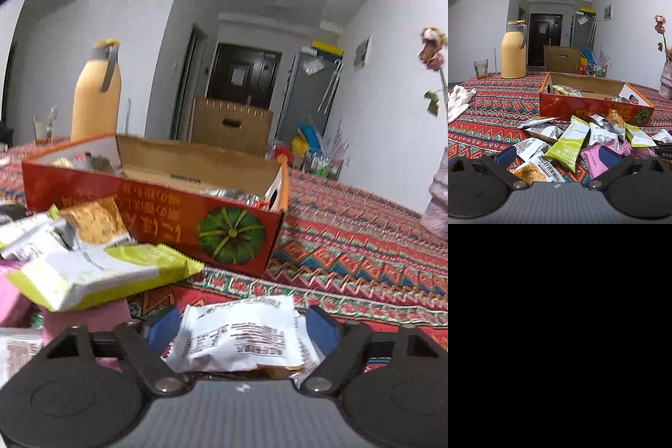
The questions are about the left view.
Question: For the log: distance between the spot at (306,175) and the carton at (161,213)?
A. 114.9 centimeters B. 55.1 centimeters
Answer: B

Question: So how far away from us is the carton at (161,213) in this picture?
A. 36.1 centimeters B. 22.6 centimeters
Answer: B

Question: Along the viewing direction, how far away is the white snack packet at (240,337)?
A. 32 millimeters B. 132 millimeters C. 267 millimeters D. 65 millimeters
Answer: B

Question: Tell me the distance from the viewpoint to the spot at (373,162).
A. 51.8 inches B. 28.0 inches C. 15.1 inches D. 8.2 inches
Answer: A

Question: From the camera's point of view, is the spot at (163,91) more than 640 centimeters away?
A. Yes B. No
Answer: B

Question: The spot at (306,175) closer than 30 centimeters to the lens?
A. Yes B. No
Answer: B

